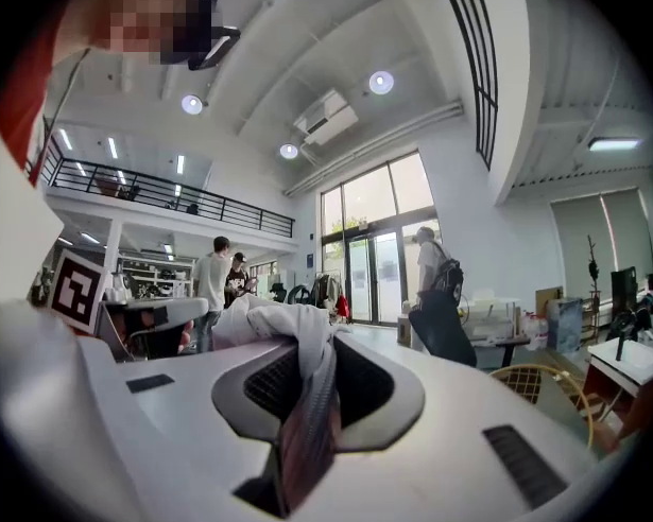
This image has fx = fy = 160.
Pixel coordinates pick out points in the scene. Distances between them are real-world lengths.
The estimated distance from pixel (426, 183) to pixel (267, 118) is 206in.
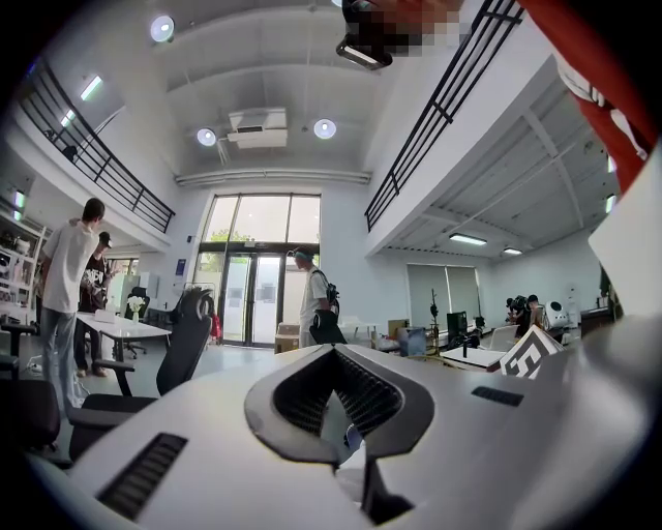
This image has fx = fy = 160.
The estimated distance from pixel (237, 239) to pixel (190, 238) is 59in.
